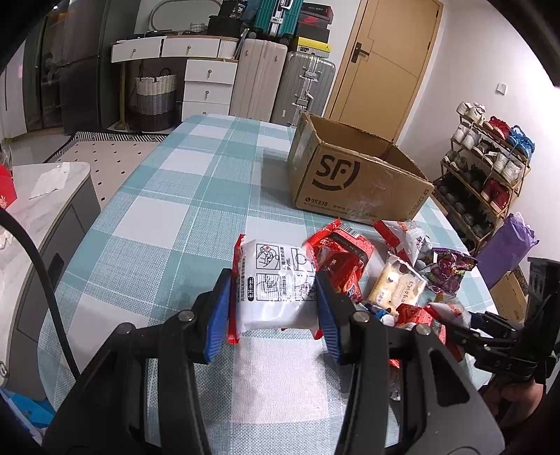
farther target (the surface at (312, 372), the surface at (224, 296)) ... the surface at (312, 372)
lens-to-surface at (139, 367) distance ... 5.1 centimetres
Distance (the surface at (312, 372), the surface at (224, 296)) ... 14.6 centimetres
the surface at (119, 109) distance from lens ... 151.7 centimetres
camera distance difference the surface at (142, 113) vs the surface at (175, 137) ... 98.4 centimetres
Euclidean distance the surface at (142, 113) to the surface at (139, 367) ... 200.9 centimetres
